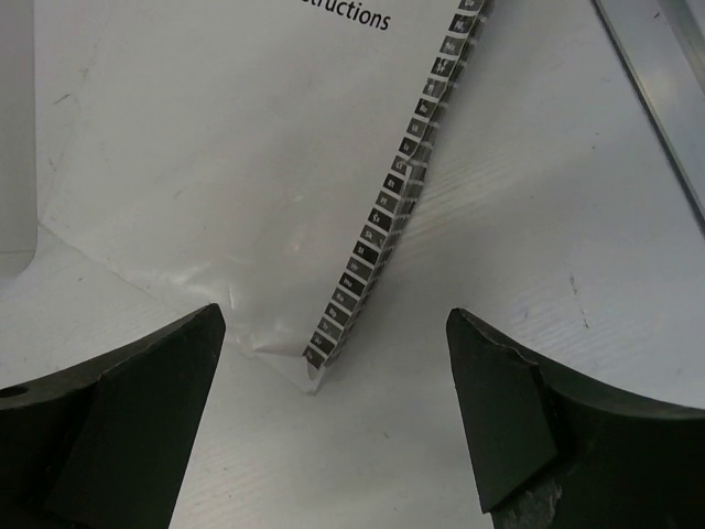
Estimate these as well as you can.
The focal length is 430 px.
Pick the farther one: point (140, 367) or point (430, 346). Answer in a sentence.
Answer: My answer is point (430, 346).
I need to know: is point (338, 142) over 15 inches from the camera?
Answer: No
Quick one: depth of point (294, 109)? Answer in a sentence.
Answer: It's roughly 8 inches from the lens.
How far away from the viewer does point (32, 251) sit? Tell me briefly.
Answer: 9 inches from the camera.
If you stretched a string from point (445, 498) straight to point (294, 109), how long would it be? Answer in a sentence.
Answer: It comes to 8 inches.
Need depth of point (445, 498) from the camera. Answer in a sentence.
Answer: The depth is 8 inches.
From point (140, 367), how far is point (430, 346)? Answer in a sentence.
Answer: I'd say 5 inches.
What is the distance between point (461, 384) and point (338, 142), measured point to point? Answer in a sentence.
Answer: My estimate is 5 inches.
